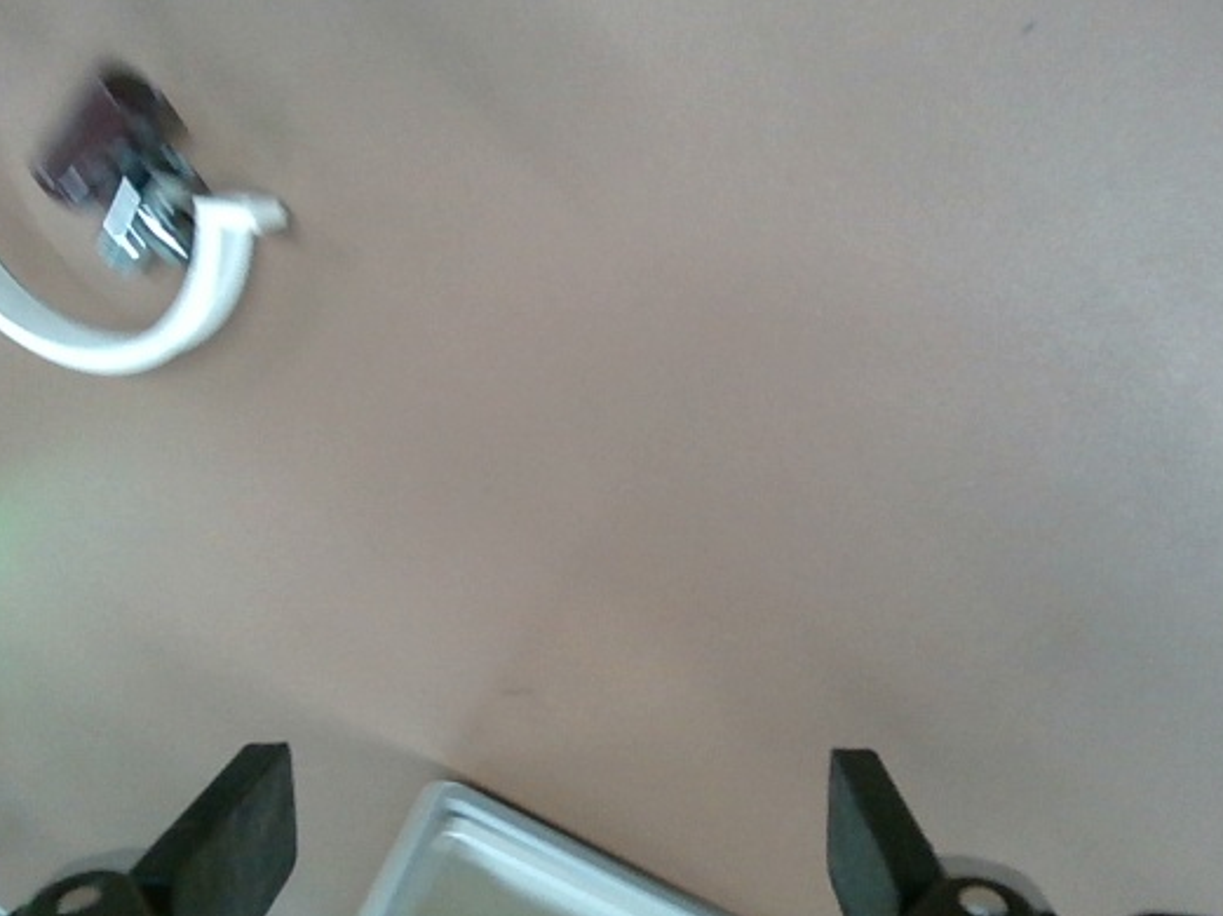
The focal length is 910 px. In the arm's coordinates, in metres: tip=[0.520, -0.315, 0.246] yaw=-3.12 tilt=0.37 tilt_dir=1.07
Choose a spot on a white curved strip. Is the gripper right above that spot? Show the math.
White curved strip: pixel (231, 219)
Spot straight below the gripper: (704, 367)
Offset right in the image ≈ -0.198 m
Offset up in the image ≈ 0.062 m
Image right, in the arm's axes = (cos(yaw), sin(yaw)) = (cos(-3.12), sin(-3.12)) = (-1.000, -0.022)
Image up, in the arm's axes = (-sin(yaw), cos(yaw)) = (0.022, -1.000)
Move = offset right · image right + offset up · image up = -0.198 · (-1.000, -0.022) + 0.062 · (0.022, -1.000) = (0.199, -0.058) m
Goal = tip + move = (0.520, -0.315) + (0.199, -0.058) = (0.719, -0.373) m
Distance to move = √(0.199² + (-0.058)²) = 0.207 m
Lined up (within 0.02 m)? 0.207 ≥ 0.02, so no
